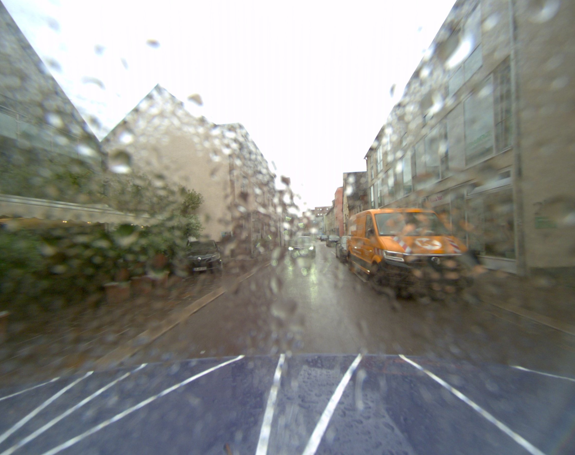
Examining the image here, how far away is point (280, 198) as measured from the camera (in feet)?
107

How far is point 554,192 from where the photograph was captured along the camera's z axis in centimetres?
621

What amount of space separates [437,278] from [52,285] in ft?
29.5

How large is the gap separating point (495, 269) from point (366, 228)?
4438mm

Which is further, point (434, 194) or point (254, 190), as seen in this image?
point (254, 190)

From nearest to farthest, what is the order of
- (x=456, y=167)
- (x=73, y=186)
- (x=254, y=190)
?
(x=73, y=186) → (x=456, y=167) → (x=254, y=190)

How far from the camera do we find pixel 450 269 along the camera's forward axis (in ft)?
16.4

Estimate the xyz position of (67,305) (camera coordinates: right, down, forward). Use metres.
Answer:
(-5.58, 1.97, 5.66)

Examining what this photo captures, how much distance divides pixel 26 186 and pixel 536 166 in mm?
16710

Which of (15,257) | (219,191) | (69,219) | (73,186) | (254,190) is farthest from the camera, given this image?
(254,190)

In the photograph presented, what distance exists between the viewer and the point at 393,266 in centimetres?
538

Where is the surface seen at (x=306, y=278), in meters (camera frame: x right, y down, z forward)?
(0.73, 1.97, 8.85)

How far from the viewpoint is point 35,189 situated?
29.0 ft

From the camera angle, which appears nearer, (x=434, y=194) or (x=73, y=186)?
(x=73, y=186)

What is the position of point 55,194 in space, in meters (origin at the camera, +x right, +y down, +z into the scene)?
(-8.32, -1.17, 8.18)

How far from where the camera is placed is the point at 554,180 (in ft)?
20.4

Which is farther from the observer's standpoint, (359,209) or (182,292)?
(359,209)

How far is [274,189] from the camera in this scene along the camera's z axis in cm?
2637

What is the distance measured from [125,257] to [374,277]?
6080 mm

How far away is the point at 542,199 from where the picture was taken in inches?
246

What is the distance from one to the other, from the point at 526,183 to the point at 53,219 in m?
11.1

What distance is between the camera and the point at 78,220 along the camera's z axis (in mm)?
4825

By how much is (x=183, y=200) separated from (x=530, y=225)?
14194 mm
